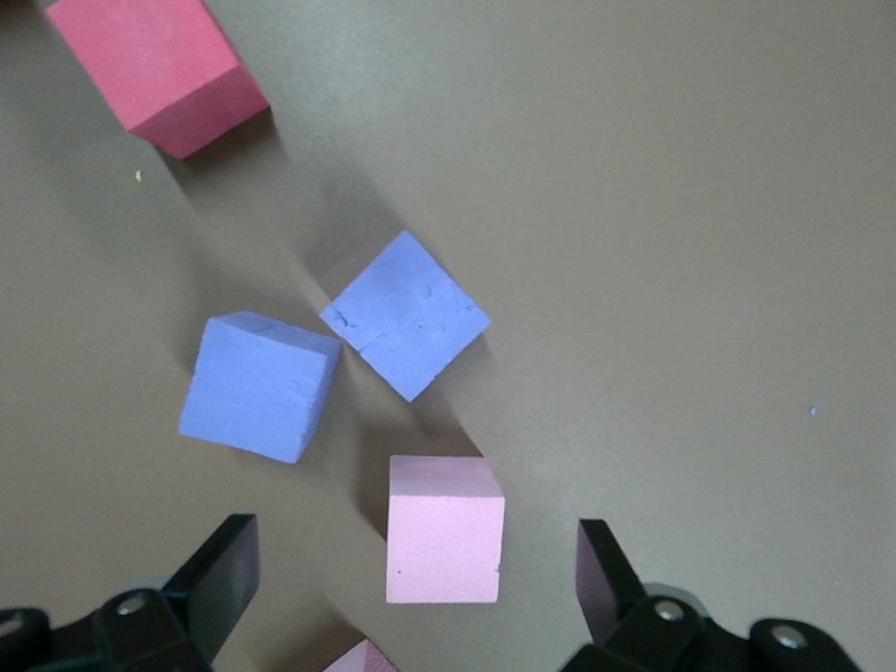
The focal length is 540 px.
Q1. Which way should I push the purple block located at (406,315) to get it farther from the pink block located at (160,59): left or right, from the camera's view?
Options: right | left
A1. right

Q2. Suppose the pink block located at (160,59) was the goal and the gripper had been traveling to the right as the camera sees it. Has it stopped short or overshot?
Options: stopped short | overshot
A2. overshot

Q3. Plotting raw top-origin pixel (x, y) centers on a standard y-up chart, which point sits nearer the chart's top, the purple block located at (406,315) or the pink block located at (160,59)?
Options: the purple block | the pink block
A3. the purple block

